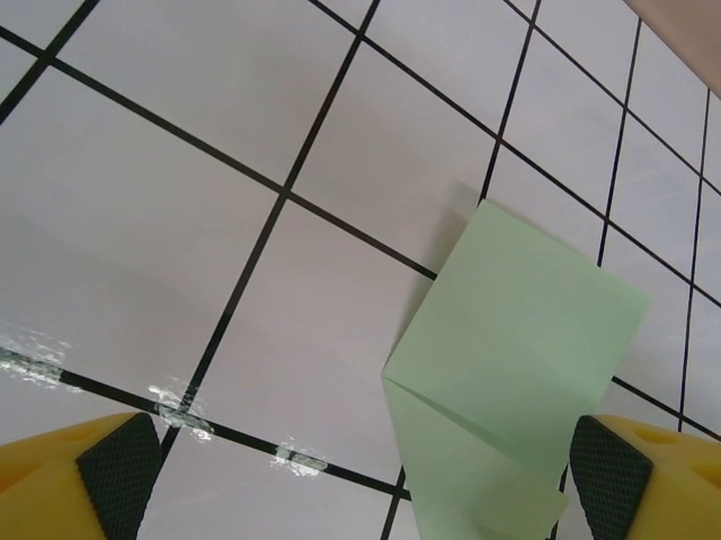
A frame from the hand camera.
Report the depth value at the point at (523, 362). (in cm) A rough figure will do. 24 centimetres.
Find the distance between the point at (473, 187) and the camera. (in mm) 248 millimetres.
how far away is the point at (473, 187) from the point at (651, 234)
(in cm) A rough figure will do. 16 centimetres.
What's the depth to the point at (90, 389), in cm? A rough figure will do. 15 centimetres.
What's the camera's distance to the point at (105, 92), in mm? 170 millimetres.
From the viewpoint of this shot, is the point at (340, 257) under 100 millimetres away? No.
